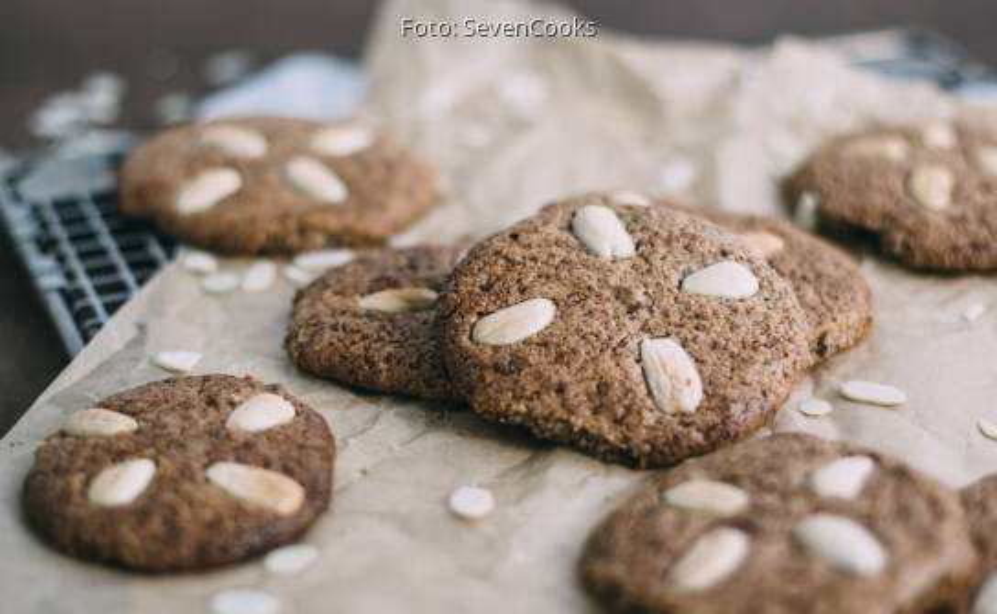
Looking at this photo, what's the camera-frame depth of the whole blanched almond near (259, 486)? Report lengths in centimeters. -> 31.1 centimeters
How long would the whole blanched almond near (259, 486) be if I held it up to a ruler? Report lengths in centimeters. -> 2.1 centimeters
